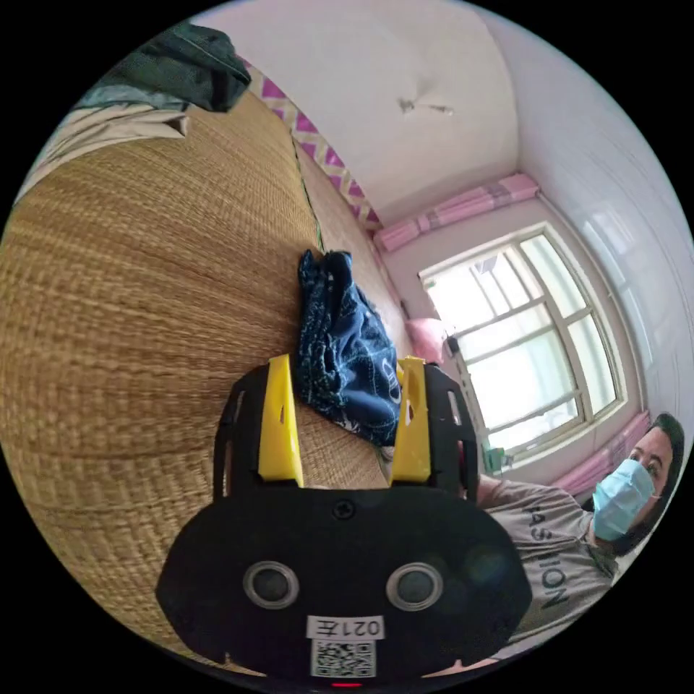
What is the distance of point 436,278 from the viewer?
229.6 cm

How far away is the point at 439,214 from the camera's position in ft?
6.561

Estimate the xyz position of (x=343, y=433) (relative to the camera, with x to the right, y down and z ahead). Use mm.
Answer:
(-9, 119, 292)

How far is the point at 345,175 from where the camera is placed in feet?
5.396

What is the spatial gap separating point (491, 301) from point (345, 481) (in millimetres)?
2536

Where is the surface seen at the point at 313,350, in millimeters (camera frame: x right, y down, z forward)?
(-45, -4, 257)

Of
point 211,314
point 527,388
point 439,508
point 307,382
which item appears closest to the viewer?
point 439,508

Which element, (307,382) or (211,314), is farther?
(307,382)

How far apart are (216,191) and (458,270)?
8.572 ft

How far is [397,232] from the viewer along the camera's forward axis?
86.67 inches

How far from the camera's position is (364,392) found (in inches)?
11.95

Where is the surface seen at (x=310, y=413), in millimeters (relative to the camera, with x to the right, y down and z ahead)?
(-48, 75, 247)

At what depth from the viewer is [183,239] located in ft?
0.496

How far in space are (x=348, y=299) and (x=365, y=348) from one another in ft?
0.266

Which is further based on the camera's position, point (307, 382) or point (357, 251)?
point (357, 251)

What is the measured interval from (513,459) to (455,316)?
5.852 ft

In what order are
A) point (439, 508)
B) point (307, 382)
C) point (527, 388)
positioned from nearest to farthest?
point (439, 508), point (307, 382), point (527, 388)

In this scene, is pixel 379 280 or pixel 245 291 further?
pixel 379 280

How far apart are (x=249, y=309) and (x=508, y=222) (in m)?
3.080

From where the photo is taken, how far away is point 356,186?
71.07 inches

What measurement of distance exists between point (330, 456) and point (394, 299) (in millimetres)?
1632

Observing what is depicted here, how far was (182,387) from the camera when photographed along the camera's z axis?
0.403 feet

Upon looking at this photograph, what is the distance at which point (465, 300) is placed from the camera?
83.95 inches
